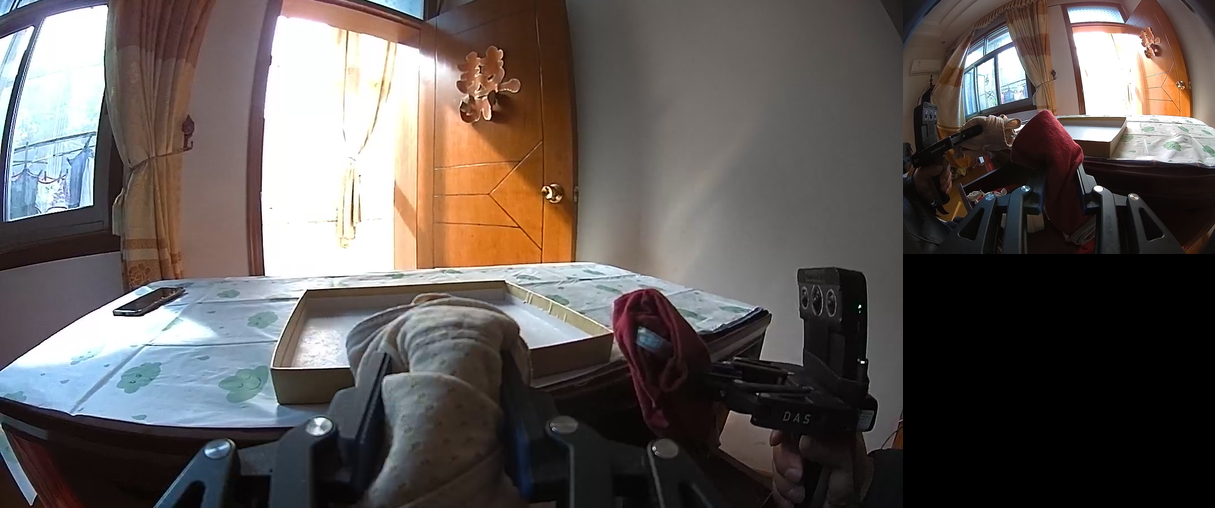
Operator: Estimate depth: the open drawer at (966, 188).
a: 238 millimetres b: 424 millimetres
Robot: a
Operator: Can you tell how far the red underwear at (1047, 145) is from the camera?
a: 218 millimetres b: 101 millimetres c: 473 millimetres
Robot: b
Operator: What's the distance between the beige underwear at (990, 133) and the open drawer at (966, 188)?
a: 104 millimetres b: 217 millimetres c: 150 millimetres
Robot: b
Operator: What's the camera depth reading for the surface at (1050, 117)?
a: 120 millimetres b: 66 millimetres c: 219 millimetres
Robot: a
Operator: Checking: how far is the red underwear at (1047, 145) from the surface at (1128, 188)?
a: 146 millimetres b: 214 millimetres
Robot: a
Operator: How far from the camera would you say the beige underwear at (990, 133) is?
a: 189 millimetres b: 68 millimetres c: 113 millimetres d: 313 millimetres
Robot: a
